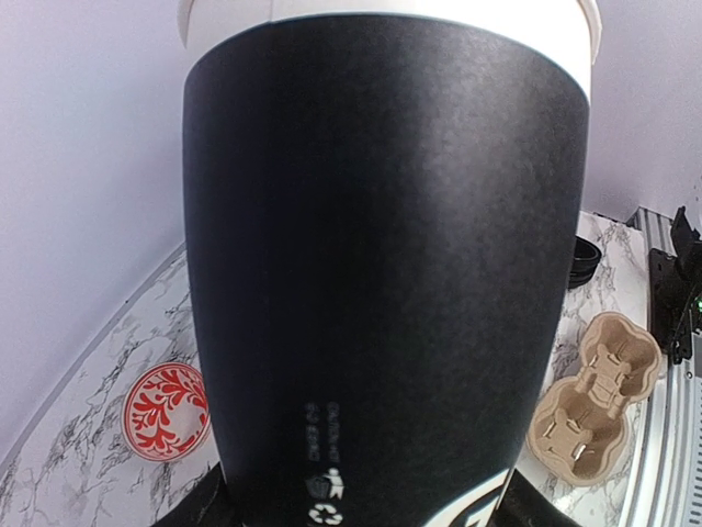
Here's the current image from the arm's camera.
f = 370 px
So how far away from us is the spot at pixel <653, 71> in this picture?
39.0 centimeters
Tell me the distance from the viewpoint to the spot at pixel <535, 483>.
30.1 centimeters
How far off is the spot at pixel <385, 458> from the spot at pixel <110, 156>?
56.6 centimeters
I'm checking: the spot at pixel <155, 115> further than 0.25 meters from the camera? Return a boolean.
true
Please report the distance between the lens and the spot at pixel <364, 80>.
4.1 centimeters
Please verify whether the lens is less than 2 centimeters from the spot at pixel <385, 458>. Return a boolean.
false
